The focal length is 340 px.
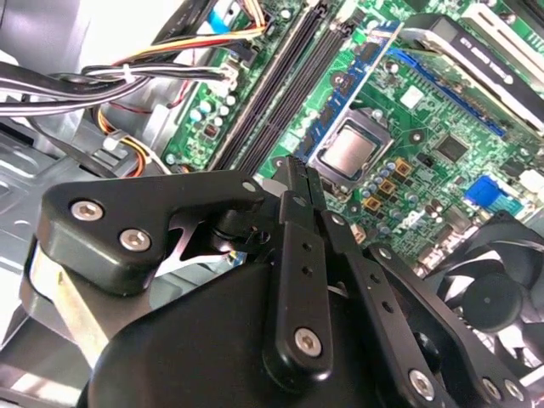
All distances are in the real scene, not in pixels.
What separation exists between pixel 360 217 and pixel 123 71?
8.16 inches

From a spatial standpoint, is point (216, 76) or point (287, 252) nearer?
point (287, 252)

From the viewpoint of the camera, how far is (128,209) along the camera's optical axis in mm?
82

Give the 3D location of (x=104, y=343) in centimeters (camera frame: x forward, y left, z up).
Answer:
(6.5, 3.2, -2.8)

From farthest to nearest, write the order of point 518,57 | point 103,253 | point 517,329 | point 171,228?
point 518,57 → point 517,329 → point 171,228 → point 103,253

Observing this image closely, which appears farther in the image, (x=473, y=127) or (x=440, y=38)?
(x=473, y=127)

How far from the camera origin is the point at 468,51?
162 millimetres

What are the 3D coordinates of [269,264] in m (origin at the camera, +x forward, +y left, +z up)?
(0.092, 0.001, -0.017)

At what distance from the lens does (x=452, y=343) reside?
9.2 cm

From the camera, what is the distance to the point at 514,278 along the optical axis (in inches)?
7.95

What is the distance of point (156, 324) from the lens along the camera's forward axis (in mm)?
63

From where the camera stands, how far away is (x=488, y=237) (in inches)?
8.95

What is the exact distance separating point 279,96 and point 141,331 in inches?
8.20

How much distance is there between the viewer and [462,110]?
9.64 inches

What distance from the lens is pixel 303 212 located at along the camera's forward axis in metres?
0.120

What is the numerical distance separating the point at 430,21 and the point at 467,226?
0.168 m

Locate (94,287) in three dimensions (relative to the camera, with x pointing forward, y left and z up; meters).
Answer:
(0.073, 0.038, -0.019)

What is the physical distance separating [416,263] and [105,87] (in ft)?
0.931

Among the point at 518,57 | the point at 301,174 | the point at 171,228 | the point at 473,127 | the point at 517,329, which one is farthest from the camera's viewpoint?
the point at 473,127

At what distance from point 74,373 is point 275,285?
7.98 inches

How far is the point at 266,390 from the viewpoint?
0.061 m

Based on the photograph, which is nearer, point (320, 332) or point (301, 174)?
point (320, 332)

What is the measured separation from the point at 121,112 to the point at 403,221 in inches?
9.79
